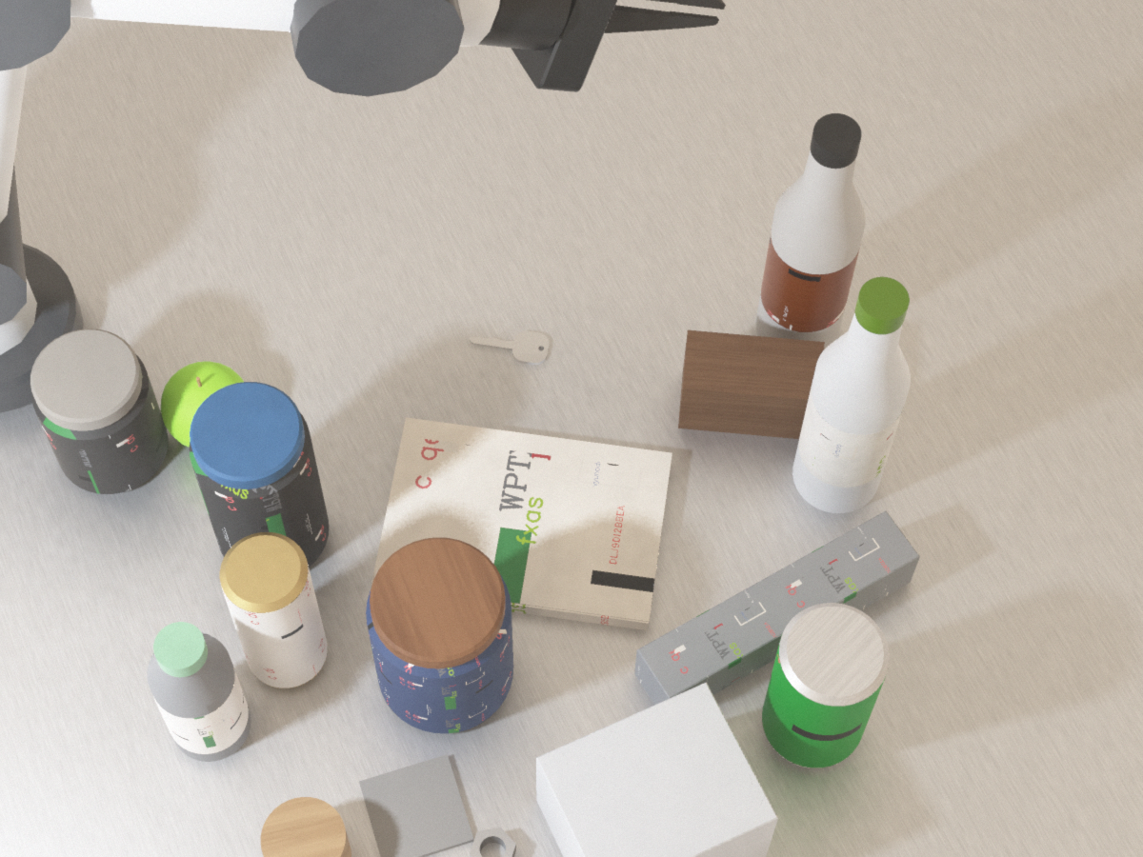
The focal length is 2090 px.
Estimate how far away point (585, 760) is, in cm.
125.0
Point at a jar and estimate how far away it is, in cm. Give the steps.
Location: (258, 468)
Endpoints: (201, 490), (316, 465)
Size in pixels = sqrt((316 - 201)**2 + (490 - 465)**2) = 118 px
Actual size ~ 7.2 cm
Depth = focal length * actual size / size in pixels = 2090 * 7.2 / 118 = 127.5 cm
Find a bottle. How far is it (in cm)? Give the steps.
Location: (855, 404)
Endpoints: (812, 383), (903, 406)
Size in pixels = sqrt((903 - 812)**2 + (406 - 383)**2) = 94 px
Actual size ~ 5.8 cm
Depth = focal length * actual size / size in pixels = 2090 * 5.8 / 94 = 129.0 cm
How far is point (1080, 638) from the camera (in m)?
1.381
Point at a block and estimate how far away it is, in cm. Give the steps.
Location: (747, 384)
Endpoints: (746, 433), (755, 336)
Size in pixels = sqrt((755 - 746)**2 + (433 - 336)**2) = 97 px
Actual size ~ 6.9 cm
Depth = focal length * actual size / size in pixels = 2090 * 6.9 / 97 = 148.7 cm
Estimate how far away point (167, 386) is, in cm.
141.1
